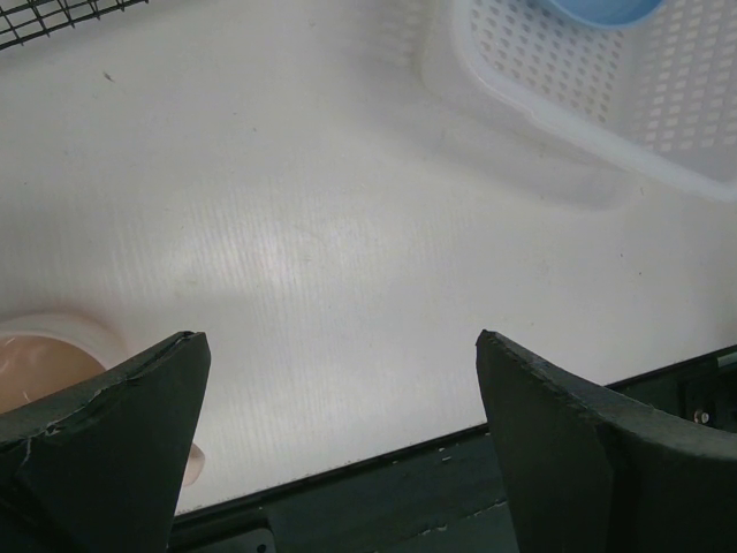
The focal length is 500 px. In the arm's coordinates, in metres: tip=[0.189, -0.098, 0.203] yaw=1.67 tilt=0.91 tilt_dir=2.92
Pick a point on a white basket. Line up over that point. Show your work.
White basket: at (652, 95)
Where the gripper would land: (234, 303)
Error right in the image: about 0.335 m
Error up in the image: about 0.168 m
Image right, in the arm's axes = (cos(yaw), sin(yaw)) = (cos(1.67), sin(1.67)) = (-0.099, 0.995)
Image up, in the arm's axes = (-sin(yaw), cos(yaw)) = (-0.995, -0.099)
Move = error right * image right + error up * image up = 0.335 * (-0.099, 0.995) + 0.168 * (-0.995, -0.099) = (-0.200, 0.317) m
Goal = tip + move = (0.189, -0.098) + (-0.200, 0.317) = (-0.011, 0.219) m
Length of the move = sqrt((-0.200)^2 + 0.317^2) = 0.375 m
Lined up before the move (within 0.02 m)? 0.375 >= 0.02, so no
